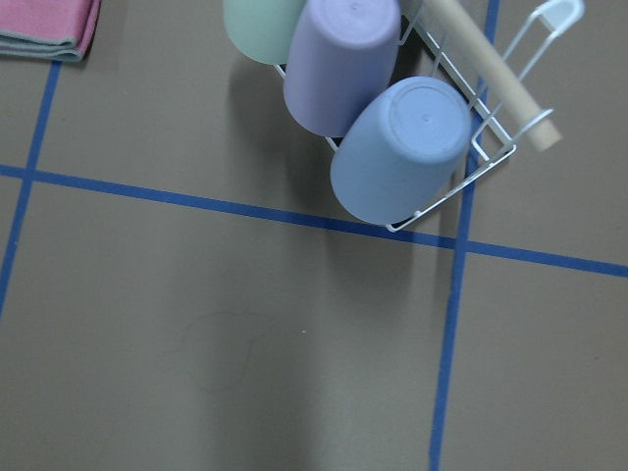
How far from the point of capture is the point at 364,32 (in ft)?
0.845

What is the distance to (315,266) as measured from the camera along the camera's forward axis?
0.402 m

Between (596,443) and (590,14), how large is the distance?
0.383 metres

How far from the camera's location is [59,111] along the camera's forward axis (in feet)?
1.399

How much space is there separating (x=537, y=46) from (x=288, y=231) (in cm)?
28.5

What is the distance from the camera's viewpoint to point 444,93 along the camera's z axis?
0.832ft

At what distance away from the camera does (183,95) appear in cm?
42.4

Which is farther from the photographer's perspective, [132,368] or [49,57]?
[49,57]

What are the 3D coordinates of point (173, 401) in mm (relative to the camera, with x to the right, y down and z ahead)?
(-123, 146, 394)

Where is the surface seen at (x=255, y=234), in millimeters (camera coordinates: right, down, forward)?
(-53, 0, 407)

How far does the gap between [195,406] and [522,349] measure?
28.6 cm

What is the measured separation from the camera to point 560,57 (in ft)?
1.362

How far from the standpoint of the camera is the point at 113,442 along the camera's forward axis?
392mm

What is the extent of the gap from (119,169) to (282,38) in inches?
7.80

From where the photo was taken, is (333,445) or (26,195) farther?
(26,195)

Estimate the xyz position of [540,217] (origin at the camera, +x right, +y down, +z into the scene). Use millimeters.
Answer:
(200, -15, 400)

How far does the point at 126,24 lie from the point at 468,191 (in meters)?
0.359

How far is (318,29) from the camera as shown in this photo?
0.259m

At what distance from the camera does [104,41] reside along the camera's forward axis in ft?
1.418

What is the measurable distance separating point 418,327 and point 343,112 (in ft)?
0.645

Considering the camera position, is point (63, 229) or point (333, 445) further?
point (63, 229)
